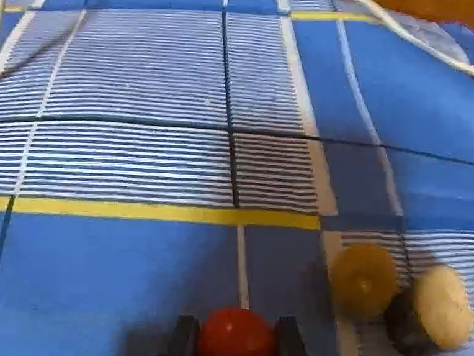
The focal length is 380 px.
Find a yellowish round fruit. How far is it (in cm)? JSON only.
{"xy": [363, 280], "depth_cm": 13.2}
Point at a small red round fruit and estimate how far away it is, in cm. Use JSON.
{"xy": [236, 345], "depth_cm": 10.5}
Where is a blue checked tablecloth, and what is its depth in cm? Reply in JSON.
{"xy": [126, 279], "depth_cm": 13.5}
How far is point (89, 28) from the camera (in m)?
0.201
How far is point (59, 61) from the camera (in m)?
0.182
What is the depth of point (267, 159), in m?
0.174
